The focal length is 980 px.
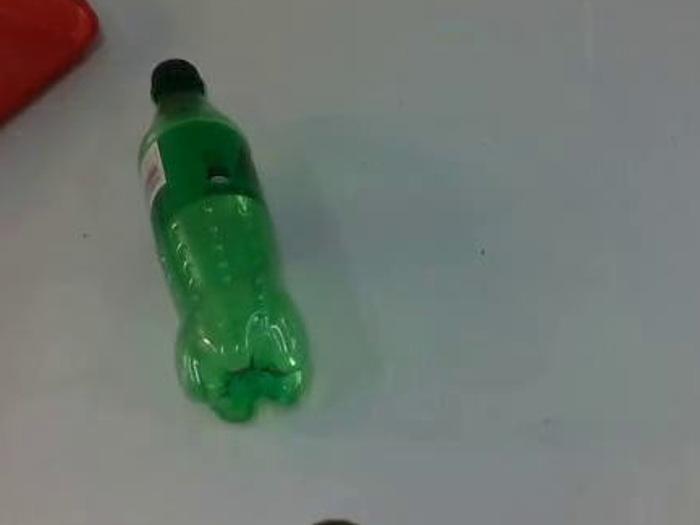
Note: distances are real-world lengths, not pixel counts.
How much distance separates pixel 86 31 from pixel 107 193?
140mm

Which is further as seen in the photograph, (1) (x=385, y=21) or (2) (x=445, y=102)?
(1) (x=385, y=21)

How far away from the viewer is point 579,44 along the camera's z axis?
650 mm

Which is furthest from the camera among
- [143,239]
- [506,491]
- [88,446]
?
[143,239]

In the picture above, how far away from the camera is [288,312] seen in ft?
1.486

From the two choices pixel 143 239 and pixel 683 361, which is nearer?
pixel 683 361

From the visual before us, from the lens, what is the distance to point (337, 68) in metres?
0.649

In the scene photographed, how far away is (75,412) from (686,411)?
28.8 cm

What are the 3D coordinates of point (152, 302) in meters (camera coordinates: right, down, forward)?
(-0.102, 0.021, 0.520)

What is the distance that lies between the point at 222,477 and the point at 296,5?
0.376 m

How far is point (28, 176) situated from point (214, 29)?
17.1 centimetres

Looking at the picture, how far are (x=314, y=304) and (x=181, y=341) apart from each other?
0.084 m

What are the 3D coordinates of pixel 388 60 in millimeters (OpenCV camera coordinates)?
(26, -132, 652)

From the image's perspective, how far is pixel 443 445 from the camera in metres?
0.446

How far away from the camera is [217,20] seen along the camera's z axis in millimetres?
694

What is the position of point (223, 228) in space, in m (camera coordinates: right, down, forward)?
(-0.059, -0.016, 0.469)

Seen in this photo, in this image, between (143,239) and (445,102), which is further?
(445,102)

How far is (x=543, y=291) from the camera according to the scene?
0.507m

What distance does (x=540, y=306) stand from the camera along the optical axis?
0.500m

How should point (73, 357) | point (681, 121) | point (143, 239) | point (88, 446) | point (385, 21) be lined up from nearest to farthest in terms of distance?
point (88, 446) < point (73, 357) < point (143, 239) < point (681, 121) < point (385, 21)

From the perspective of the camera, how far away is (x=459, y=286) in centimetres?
51.3

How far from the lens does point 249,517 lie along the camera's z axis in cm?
42.9

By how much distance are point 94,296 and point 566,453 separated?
257 mm
